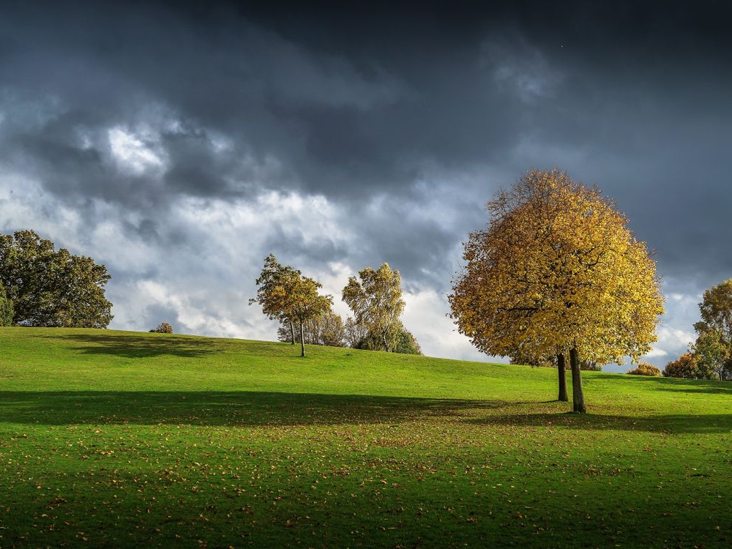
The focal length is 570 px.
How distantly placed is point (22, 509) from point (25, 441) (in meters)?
10.4

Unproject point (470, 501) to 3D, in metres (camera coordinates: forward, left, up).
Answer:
(16.02, -2.94, -6.37)

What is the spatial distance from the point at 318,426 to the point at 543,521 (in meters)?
16.8

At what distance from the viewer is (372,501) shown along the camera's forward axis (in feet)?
52.0

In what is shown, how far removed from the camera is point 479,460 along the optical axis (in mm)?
21418

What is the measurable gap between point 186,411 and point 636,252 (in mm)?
29590

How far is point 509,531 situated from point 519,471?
655 centimetres

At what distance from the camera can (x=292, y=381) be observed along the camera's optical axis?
171ft

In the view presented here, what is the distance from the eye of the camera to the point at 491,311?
37442 millimetres

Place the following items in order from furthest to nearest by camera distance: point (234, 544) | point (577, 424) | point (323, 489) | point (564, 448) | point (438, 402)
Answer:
point (438, 402)
point (577, 424)
point (564, 448)
point (323, 489)
point (234, 544)

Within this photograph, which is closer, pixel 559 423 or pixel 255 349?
pixel 559 423

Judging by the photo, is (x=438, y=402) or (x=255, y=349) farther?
(x=255, y=349)

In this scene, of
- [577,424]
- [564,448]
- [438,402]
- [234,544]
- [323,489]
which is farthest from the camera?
[438,402]

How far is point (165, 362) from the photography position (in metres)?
61.4

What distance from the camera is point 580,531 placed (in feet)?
44.5

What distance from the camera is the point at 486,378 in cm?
6288

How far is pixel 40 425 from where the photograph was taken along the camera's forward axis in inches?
1093

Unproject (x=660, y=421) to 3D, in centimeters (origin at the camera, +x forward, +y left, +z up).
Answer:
(3411, -1787, -896)

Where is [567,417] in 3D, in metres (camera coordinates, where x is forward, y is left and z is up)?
(34.77, -12.39, -8.80)

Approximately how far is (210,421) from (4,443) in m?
9.24

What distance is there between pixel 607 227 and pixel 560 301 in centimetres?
660

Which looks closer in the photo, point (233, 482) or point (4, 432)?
point (233, 482)

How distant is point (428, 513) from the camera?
48.7 ft
